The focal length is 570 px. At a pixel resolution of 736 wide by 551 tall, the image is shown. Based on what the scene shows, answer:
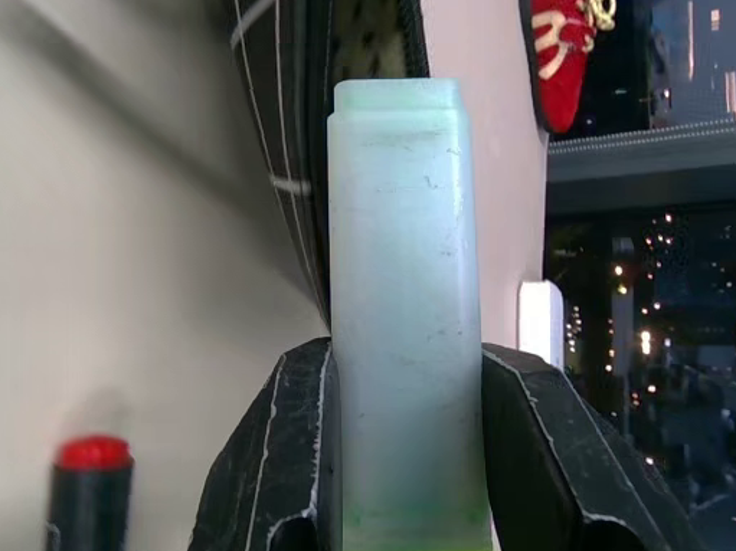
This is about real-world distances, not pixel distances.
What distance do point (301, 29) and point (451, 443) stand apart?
0.083 metres

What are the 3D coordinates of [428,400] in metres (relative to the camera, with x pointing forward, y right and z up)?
(0.086, 0.009, -0.019)

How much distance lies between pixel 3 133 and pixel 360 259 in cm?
8.8

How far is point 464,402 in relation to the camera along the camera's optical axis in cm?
8.7

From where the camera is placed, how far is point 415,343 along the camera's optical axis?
88mm

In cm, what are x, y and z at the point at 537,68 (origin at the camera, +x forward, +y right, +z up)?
(63.7, 18.8, 22.9)

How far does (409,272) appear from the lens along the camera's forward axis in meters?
0.089

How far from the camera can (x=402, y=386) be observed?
0.087 meters

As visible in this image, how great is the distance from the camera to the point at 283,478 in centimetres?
6.1

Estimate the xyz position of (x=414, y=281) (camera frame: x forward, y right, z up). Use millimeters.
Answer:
(89, 7, -1)

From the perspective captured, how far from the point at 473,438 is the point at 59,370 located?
0.098 metres

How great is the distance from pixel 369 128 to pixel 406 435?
4.9cm

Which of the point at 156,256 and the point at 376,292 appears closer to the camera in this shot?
the point at 376,292

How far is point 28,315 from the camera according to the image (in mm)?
123

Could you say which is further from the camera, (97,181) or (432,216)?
(97,181)

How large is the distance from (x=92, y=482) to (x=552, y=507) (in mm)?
105

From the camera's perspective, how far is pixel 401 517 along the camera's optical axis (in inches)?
3.31

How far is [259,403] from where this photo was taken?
7.5 centimetres

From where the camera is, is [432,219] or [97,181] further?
[97,181]

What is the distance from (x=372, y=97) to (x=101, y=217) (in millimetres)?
83

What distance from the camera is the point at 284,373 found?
8.3cm
